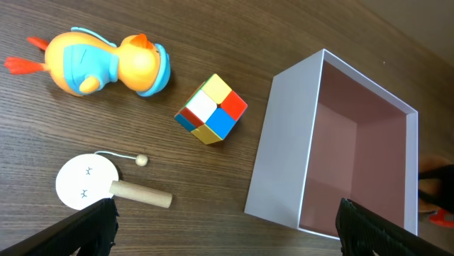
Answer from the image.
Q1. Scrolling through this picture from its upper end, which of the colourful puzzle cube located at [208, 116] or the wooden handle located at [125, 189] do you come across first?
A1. the colourful puzzle cube

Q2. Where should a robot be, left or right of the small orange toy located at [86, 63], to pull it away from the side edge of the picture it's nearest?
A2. right

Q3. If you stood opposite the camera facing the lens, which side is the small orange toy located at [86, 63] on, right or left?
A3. right

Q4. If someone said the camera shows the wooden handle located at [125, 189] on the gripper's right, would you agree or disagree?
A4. disagree

